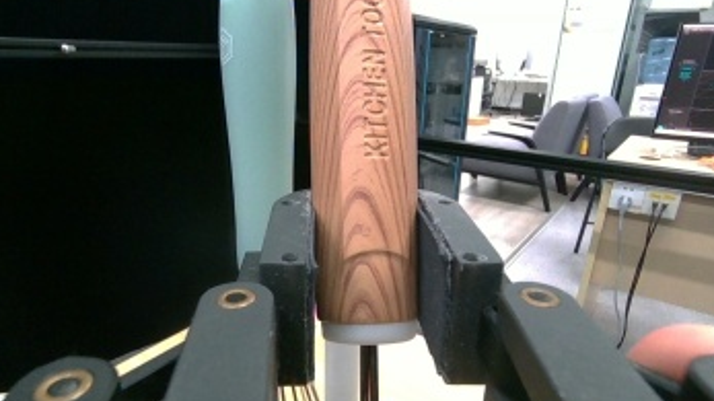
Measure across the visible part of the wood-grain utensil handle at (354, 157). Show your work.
Real span ≈ 2.3 cm
Edges: (311, 157), (416, 157)
Apparent span = 416 − 311 = 105 px
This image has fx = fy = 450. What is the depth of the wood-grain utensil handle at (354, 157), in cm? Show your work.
Depth = focal length × real span / apparent span = 450 × 2.3 / 105 = 9.9 cm
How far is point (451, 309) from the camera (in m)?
0.078
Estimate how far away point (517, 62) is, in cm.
451.4
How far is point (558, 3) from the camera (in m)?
4.180
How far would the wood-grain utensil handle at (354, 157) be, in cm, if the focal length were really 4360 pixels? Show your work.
Depth = focal length × real span / apparent span = 4360 × 2.3 / 105 = 95.5 cm
